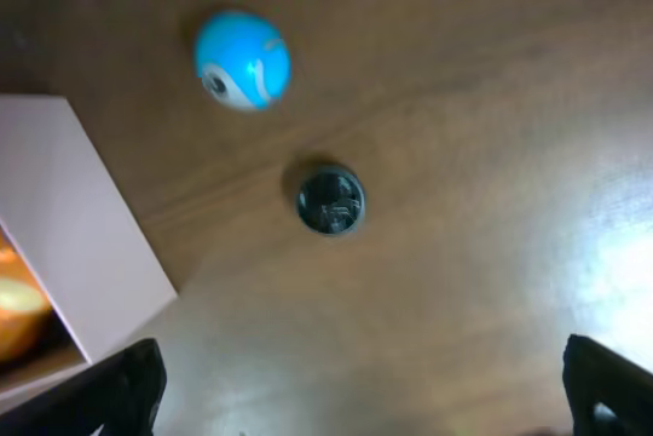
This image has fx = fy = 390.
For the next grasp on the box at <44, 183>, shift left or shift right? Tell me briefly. From the hand's current position, the box at <44, 183> is to the left.
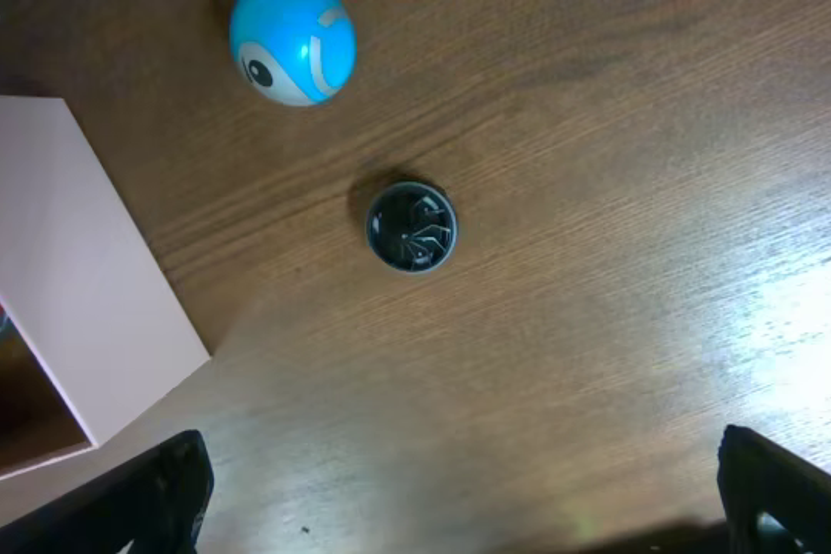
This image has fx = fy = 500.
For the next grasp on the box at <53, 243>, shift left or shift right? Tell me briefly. From the hand's current position, the box at <53, 243> is to the left.
